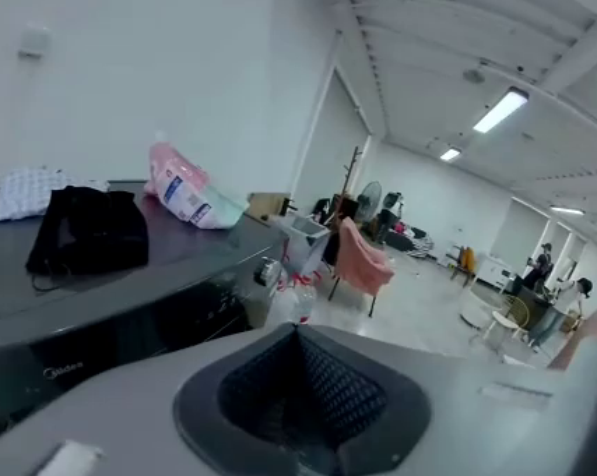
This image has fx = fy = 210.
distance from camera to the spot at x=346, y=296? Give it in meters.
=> 2.474 m
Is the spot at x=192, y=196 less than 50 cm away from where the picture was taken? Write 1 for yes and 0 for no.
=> 1
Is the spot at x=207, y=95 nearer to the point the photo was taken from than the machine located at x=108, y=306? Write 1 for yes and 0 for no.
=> 0
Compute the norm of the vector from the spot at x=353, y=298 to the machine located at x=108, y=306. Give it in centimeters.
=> 256.9 cm
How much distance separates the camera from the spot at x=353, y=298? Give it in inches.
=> 98.3 in
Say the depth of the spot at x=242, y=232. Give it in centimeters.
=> 45.8 cm
